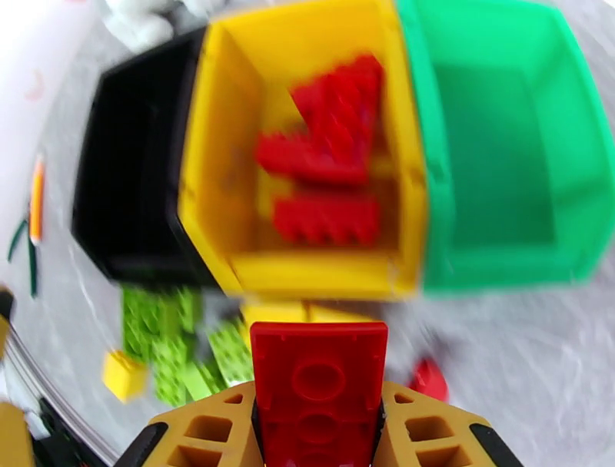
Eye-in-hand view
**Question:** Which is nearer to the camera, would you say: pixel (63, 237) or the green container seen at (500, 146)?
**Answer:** the green container seen at (500, 146)

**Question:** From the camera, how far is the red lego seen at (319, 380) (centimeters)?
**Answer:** 6.7 centimeters

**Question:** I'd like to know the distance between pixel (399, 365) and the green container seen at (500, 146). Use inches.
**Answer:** 6.6 inches

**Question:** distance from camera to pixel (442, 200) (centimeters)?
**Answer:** 13.0 centimeters

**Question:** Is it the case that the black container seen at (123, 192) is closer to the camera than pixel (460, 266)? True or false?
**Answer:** false

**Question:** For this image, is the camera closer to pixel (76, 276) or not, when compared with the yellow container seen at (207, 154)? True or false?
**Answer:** false

